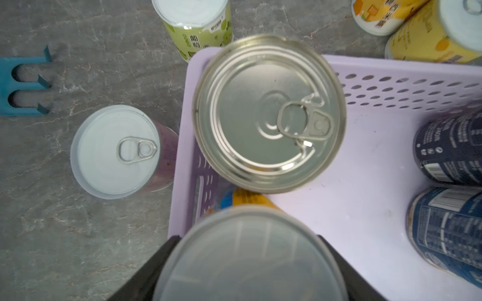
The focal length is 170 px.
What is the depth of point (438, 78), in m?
0.138
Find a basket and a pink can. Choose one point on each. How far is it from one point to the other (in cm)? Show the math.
Basket: at (352, 205), depth ≈ 19.7 cm
Pink can: at (124, 147), depth ≈ 14.7 cm
Offset in the image plane ≈ 23.8 cm
Depth offset = 19.7 − 14.7 = 5.0 cm
Distance = √(offset in the image plane² + depth offset²) = √(23.8² + 5.0²) = 24.3 cm
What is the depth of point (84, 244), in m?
0.194
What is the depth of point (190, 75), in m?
0.127
